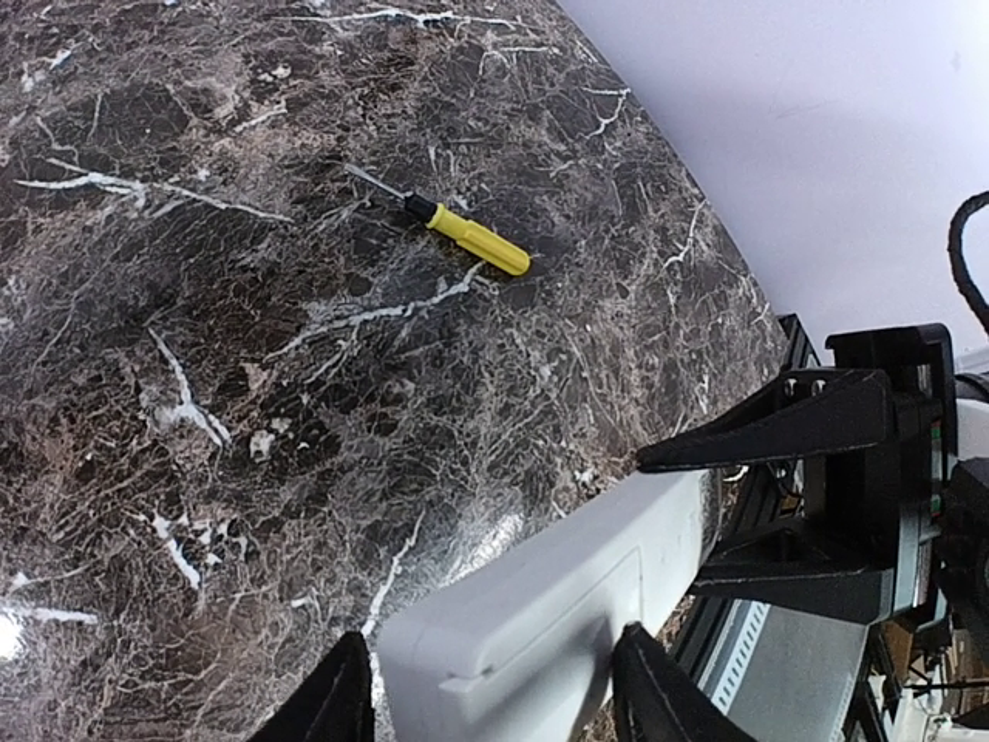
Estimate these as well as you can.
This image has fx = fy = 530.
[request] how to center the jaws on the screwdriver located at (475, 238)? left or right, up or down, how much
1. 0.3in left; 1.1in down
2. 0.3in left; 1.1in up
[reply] 2
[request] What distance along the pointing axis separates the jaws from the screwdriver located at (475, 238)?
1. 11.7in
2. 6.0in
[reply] 1
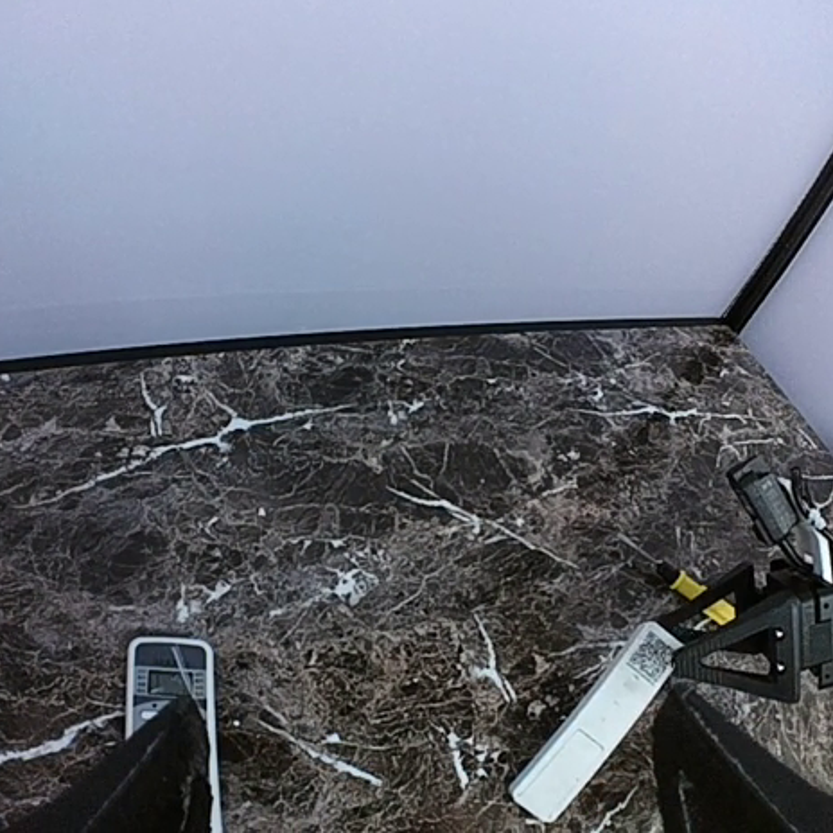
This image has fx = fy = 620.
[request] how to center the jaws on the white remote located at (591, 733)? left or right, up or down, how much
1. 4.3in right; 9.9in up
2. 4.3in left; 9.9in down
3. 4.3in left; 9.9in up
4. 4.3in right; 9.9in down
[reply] 4
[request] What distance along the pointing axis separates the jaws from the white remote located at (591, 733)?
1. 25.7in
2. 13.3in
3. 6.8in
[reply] 3
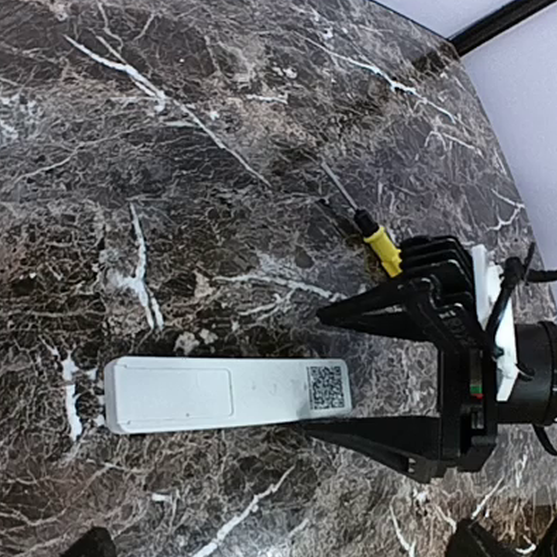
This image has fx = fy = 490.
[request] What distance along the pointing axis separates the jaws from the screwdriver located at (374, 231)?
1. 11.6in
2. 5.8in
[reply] 1
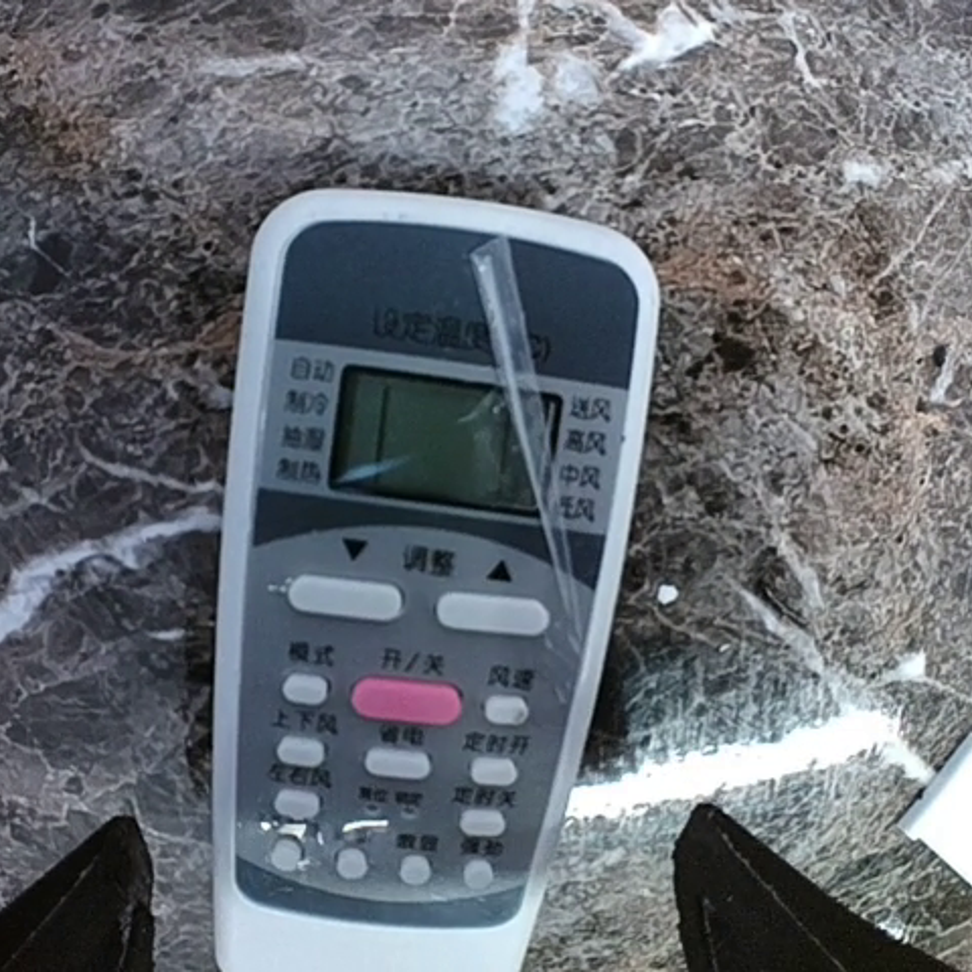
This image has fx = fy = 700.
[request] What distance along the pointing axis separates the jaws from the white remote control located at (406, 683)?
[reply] 0.3in
